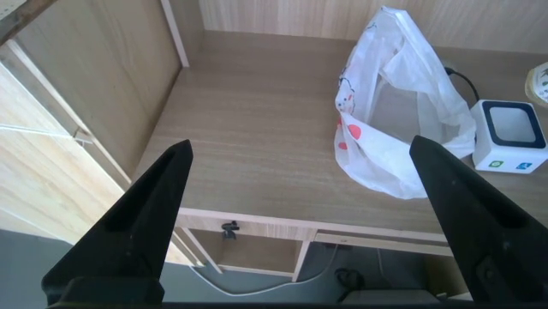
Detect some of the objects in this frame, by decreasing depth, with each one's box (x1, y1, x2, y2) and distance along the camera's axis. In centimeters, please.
- black cable: [335, 268, 365, 303]; 103.1 cm
- white plastic bag: [335, 7, 476, 199]; 57.5 cm
- small black clamp: [222, 221, 240, 239]; 47.8 cm
- white square device: [471, 100, 548, 173]; 44.9 cm

